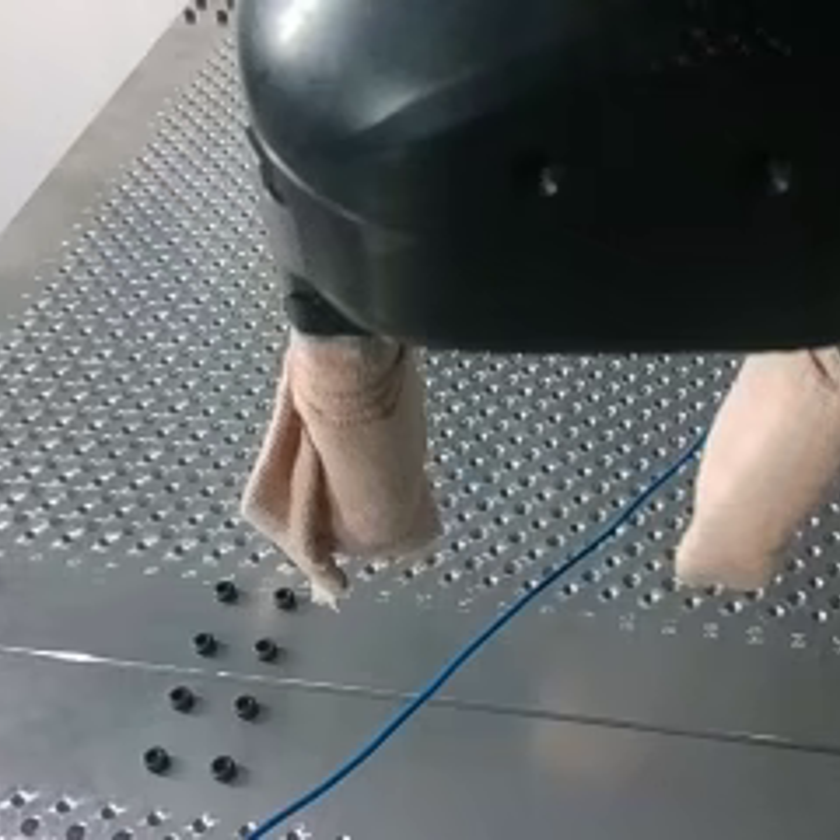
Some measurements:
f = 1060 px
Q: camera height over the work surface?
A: 0.422 m
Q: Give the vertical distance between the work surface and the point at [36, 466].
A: 0.000 m
